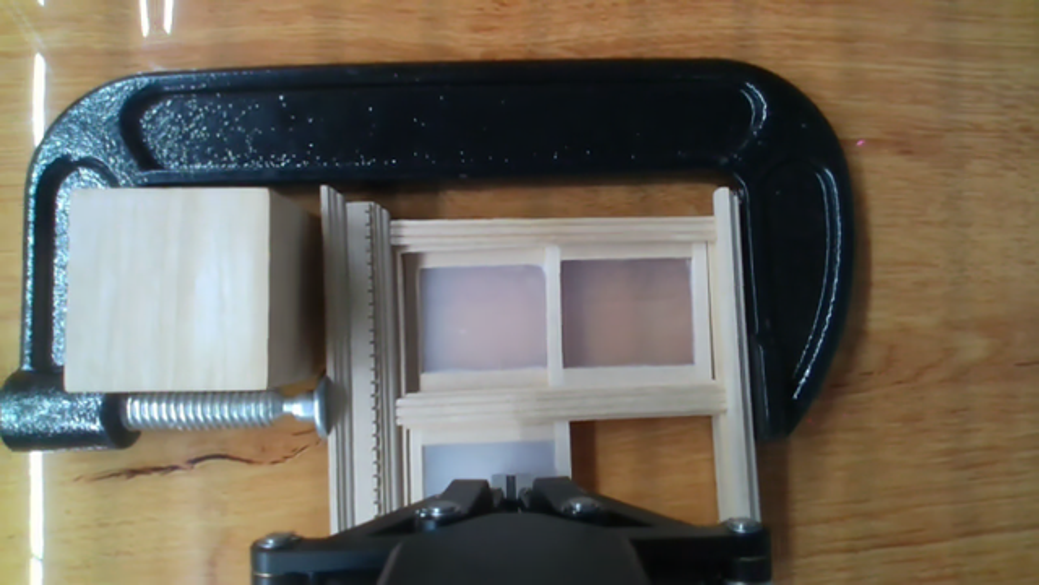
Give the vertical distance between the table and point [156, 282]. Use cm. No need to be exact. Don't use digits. Six centimetres
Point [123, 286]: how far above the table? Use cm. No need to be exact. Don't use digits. Six centimetres
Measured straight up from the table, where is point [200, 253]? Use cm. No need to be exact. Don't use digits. Six centimetres
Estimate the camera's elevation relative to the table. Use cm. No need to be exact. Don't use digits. Twenty-eight centimetres
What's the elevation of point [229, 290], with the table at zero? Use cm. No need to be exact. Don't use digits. Six centimetres
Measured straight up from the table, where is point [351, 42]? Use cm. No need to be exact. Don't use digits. Zero centimetres
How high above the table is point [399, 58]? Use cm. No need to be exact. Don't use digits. Zero centimetres
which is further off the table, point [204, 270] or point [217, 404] Point [204, 270]
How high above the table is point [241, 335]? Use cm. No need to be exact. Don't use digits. Six centimetres
